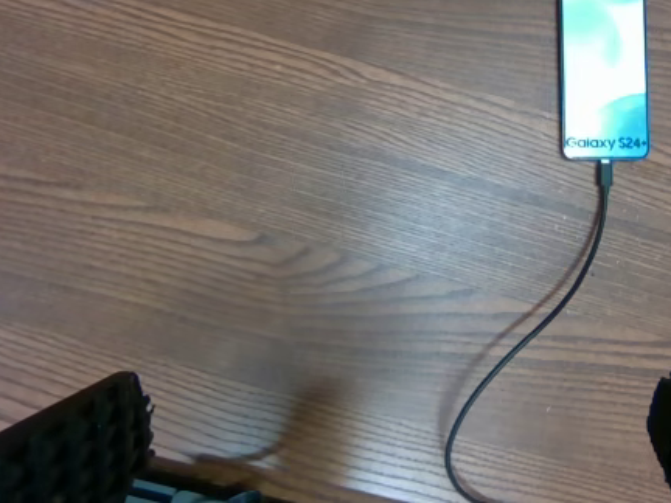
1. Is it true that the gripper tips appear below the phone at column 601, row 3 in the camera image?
Yes.
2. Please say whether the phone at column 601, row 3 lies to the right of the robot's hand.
Yes.
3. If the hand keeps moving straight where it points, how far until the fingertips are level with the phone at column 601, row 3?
39.7 cm.
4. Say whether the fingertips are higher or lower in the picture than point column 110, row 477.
Higher.
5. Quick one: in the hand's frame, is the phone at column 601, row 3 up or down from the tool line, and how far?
5.3 cm up.
